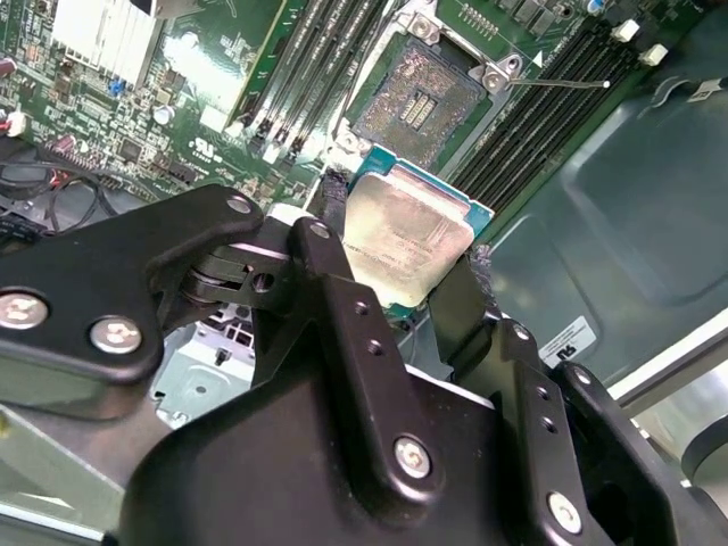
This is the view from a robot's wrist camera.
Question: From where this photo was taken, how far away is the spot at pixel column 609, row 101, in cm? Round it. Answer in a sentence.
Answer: The depth of the spot at pixel column 609, row 101 is 24 cm.

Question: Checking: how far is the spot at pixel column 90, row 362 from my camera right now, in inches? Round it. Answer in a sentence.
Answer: The spot at pixel column 90, row 362 lies at roughly 2 in from the camera.

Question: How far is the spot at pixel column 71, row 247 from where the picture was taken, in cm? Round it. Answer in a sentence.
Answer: Measured from the camera, the spot at pixel column 71, row 247 is 7 cm away.

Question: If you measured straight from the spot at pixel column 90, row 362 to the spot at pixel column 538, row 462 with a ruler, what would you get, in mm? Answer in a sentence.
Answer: The vector from the spot at pixel column 90, row 362 to the spot at pixel column 538, row 462 has a length of 68 mm.

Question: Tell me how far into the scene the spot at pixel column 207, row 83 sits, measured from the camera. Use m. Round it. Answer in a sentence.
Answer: In camera coordinates, the spot at pixel column 207, row 83 has a depth of 0.25 m.

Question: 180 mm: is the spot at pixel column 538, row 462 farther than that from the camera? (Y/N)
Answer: N

